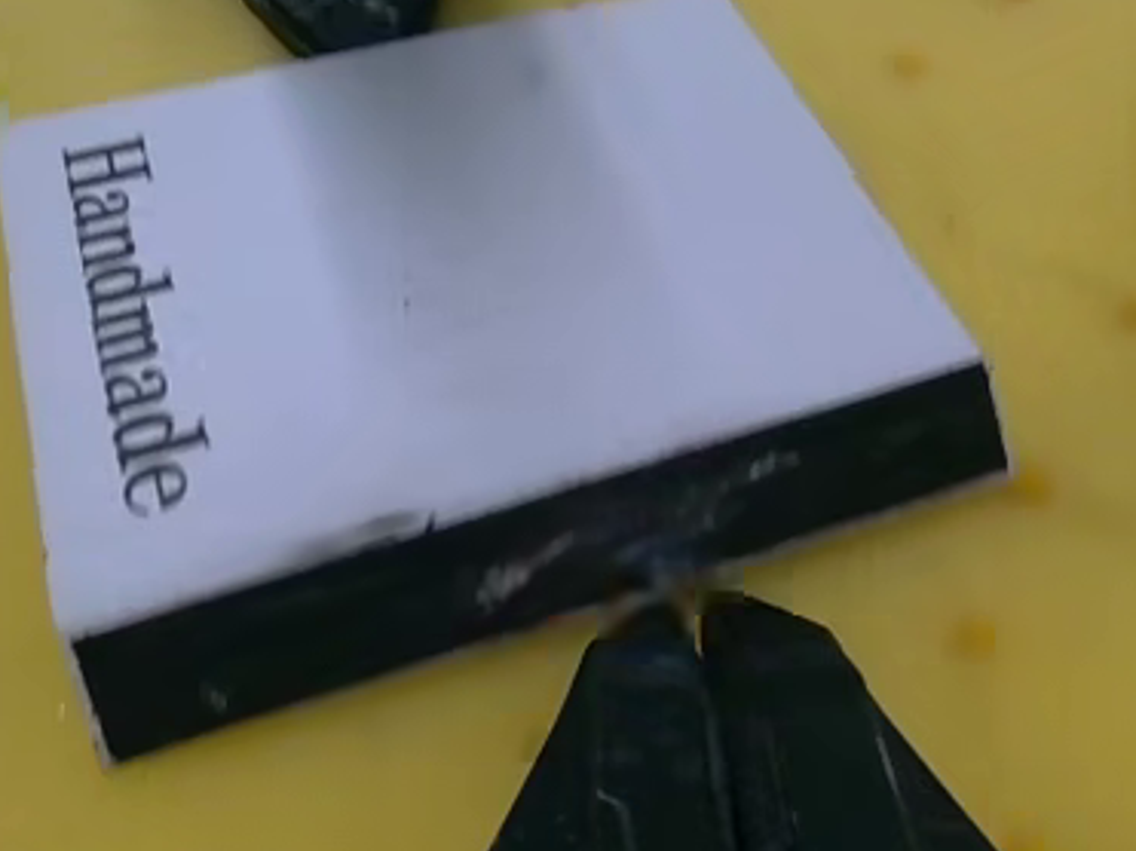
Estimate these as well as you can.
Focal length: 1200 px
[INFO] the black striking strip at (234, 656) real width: 1.0 cm
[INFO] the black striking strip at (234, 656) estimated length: 8.2 cm
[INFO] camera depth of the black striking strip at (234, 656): 9.7 cm
